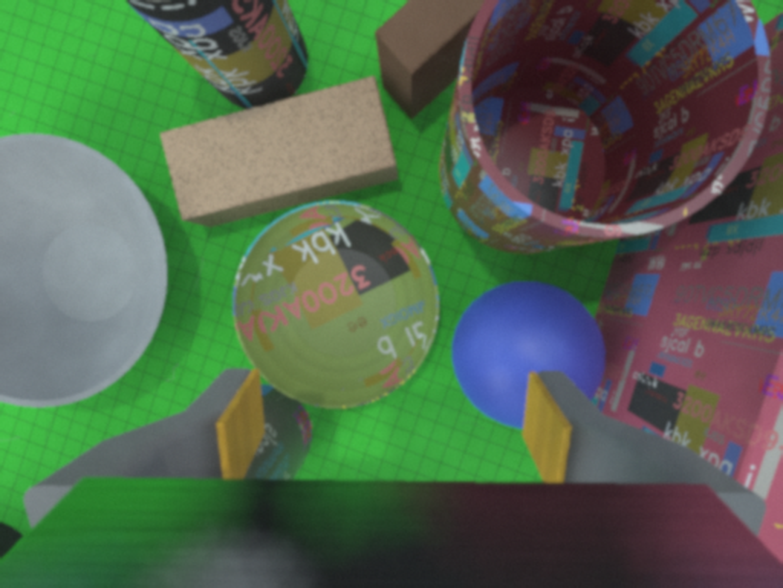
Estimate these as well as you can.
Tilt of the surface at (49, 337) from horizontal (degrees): 44
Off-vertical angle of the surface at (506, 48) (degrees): 0
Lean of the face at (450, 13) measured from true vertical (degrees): 90
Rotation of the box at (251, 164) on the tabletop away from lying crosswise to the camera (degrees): 14
